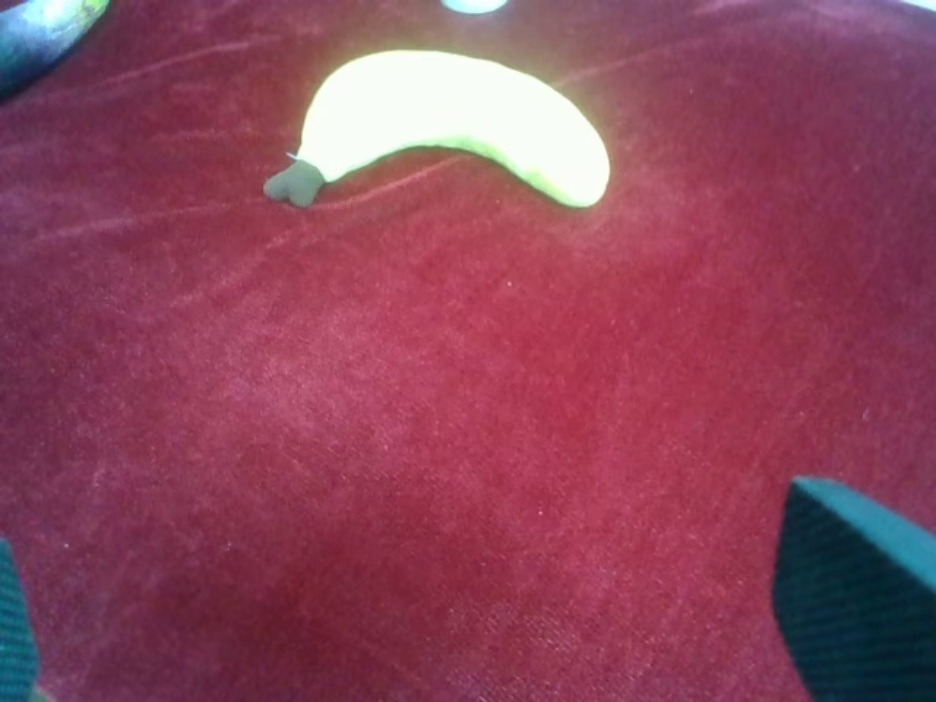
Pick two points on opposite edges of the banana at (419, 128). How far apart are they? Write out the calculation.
Real size ≈ 15.9 cm
Edges: (303, 128), (594, 128)
Apparent size = 594 − 303 = 291 px
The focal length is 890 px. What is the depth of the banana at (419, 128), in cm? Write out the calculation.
Depth = focal length × real size ÷ apparent size = 890 × 15.9 ÷ 291 = 48.6 cm
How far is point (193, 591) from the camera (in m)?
0.37
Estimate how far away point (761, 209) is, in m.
0.47
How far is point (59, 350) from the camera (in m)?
0.44
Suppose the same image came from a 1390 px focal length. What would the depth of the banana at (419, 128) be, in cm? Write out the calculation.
Depth = focal length × real size ÷ apparent size = 1390 × 15.9 ÷ 291 = 75.9 cm
